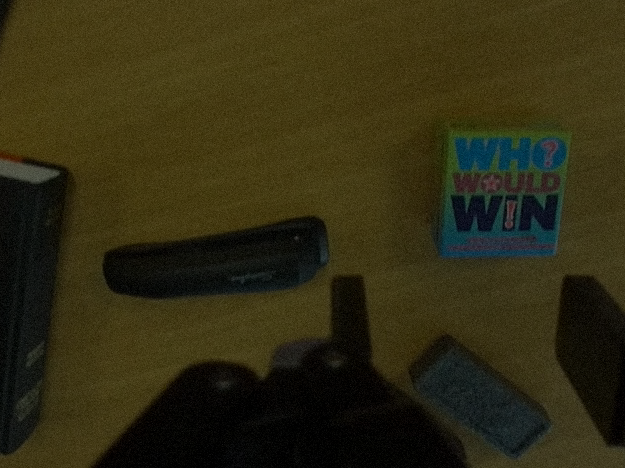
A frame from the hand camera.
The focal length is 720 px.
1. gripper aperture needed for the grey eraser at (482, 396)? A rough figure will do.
roughly 56 millimetres
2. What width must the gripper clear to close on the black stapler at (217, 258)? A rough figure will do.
roughly 48 millimetres
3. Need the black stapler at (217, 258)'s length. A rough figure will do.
roughly 172 millimetres
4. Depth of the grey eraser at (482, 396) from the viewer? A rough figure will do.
roughly 620 millimetres
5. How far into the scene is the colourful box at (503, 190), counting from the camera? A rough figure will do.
roughly 514 millimetres
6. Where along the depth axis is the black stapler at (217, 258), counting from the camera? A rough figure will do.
roughly 536 millimetres
